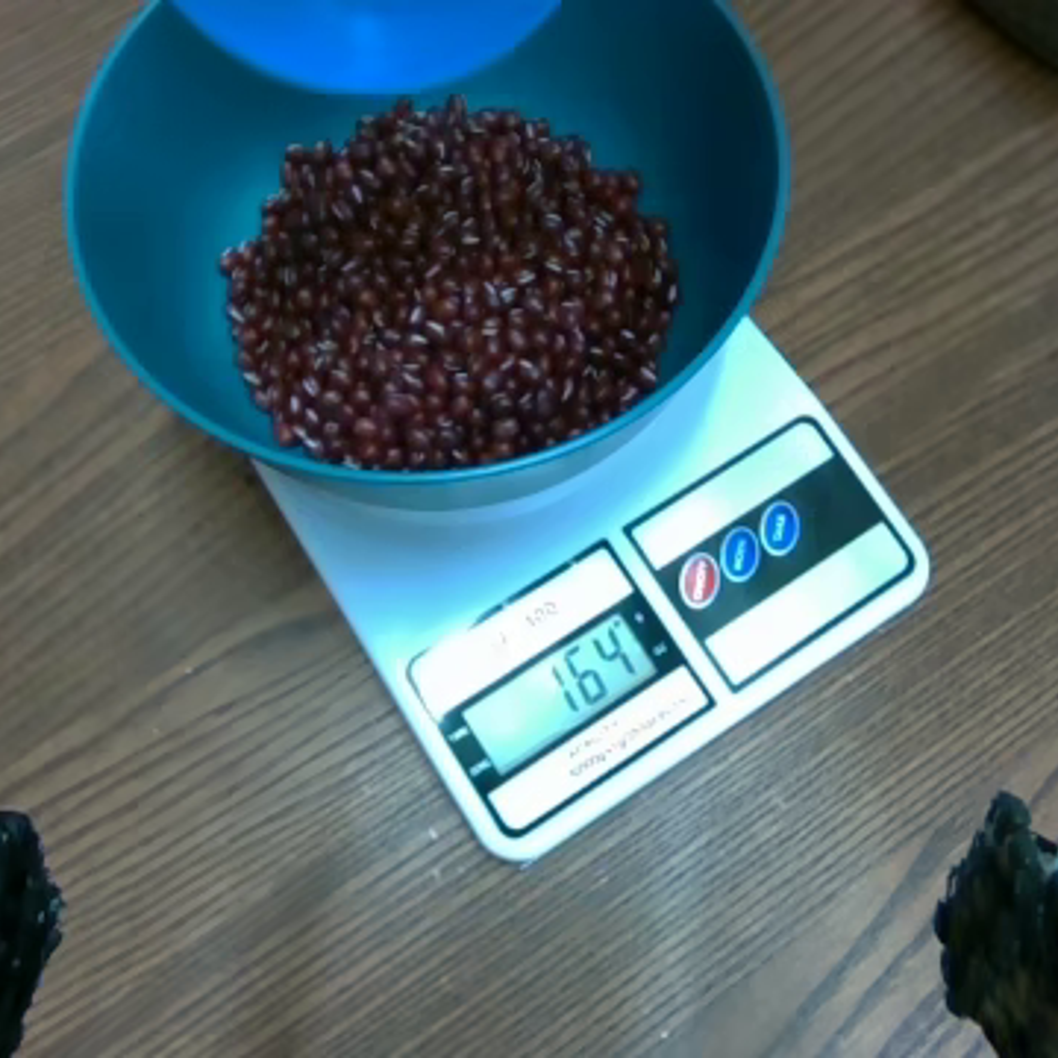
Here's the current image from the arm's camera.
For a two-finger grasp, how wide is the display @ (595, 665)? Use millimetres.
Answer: 21 millimetres
